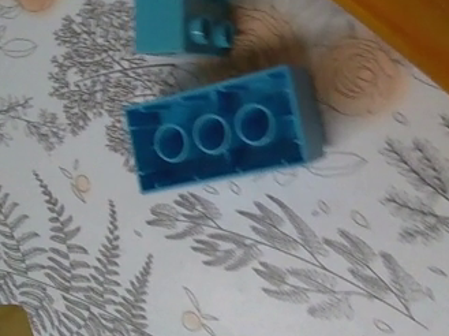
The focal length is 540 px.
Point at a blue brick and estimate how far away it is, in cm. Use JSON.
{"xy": [251, 123], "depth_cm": 17.3}
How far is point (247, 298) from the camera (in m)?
0.200
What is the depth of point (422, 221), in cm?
17.3
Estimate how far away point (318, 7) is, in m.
0.182
